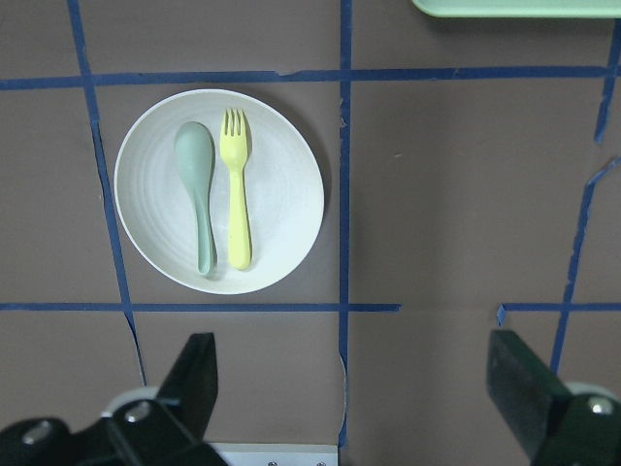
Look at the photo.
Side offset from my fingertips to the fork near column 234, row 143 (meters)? Roughly 0.10 meters left.
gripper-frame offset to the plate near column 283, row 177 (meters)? Move the gripper 0.05 meters left, 0.03 meters up and 0.30 meters forward.
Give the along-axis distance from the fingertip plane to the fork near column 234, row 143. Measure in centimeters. Roughly 28 centimeters ahead of the tips.
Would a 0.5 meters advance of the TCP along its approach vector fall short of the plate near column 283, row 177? No
